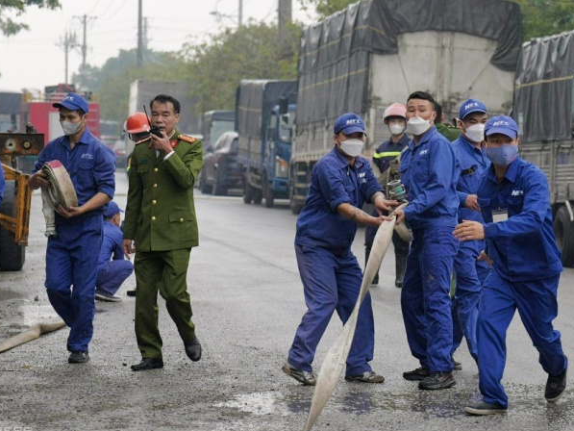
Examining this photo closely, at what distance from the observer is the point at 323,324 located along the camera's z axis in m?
8.24

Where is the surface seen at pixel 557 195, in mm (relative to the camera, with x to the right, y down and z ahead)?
(3689, -269, 18276)

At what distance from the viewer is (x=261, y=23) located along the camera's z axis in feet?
200

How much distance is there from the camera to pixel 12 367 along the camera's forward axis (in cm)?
862

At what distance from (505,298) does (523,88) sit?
1393cm

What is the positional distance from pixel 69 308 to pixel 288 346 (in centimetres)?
169

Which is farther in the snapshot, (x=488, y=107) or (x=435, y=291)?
(x=488, y=107)

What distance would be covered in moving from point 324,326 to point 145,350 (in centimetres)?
124

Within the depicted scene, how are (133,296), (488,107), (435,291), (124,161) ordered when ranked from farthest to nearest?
(124,161) → (488,107) → (133,296) → (435,291)

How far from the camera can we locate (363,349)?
8.28 m

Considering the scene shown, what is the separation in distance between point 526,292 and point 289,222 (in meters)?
18.8

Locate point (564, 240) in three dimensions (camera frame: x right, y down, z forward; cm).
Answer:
(367, 34, 1770)

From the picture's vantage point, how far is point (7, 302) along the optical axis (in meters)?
12.5

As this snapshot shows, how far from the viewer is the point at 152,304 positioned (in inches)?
346

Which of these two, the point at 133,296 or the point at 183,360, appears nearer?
the point at 183,360

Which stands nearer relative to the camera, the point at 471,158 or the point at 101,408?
the point at 101,408

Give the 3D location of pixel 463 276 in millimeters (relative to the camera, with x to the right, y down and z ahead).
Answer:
(1189, 410, 8991)

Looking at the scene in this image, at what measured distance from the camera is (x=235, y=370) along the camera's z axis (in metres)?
8.62

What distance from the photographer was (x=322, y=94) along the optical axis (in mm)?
28021

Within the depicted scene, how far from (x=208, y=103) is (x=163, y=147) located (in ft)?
185

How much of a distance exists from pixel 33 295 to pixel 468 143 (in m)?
5.51

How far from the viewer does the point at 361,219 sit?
7998 millimetres

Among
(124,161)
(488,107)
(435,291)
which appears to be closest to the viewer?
(435,291)
